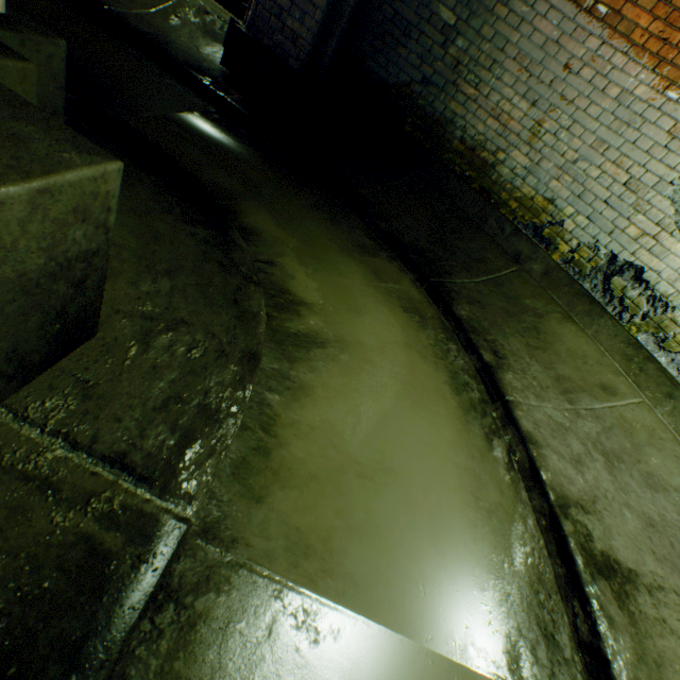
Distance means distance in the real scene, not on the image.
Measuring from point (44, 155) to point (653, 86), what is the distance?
14.8 feet

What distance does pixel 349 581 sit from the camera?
1.10 m

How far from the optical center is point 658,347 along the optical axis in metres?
2.89

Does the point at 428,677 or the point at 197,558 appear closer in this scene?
the point at 197,558

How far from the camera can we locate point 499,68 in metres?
3.59

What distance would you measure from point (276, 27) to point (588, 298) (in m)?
4.14

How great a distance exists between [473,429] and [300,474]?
124cm

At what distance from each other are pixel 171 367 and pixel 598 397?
308 centimetres

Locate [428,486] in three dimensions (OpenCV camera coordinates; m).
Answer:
(0.41, 0.67, 1.56)

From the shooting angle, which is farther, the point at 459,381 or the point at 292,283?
the point at 459,381

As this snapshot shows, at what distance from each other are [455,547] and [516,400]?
1252mm

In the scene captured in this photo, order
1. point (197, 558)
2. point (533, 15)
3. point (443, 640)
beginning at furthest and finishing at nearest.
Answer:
1. point (533, 15)
2. point (443, 640)
3. point (197, 558)

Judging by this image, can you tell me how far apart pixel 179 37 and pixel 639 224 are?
4.91 meters

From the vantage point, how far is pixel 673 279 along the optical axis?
114 inches

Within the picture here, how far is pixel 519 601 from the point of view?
4.60ft

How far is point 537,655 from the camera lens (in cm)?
129

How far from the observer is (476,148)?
395 centimetres

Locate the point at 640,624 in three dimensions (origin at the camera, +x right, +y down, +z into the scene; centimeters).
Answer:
(132, 125, 149)

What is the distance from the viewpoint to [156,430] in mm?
957

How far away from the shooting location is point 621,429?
8.20 ft

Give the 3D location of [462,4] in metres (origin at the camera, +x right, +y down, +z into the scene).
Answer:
(1.26, -3.45, 3.50)

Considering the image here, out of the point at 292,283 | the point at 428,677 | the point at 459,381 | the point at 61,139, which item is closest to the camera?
the point at 61,139

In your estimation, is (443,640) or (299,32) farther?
(299,32)
